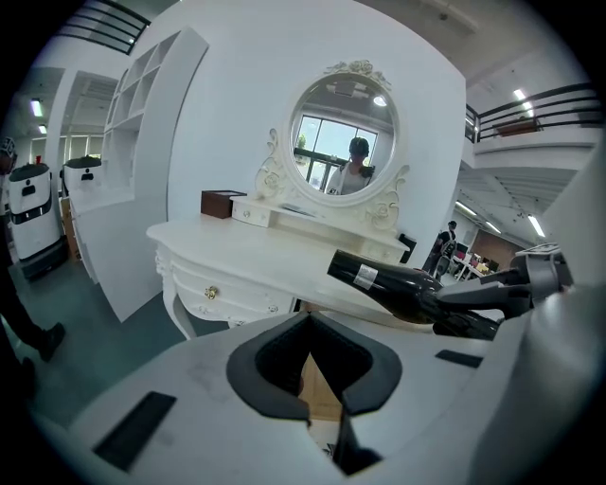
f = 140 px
Can you tell me whether point [304, 248] or the dryer at [388, 279] is closer to the camera? The dryer at [388, 279]
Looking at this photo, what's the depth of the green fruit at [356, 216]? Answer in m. No green fruit in view, so I can't say.
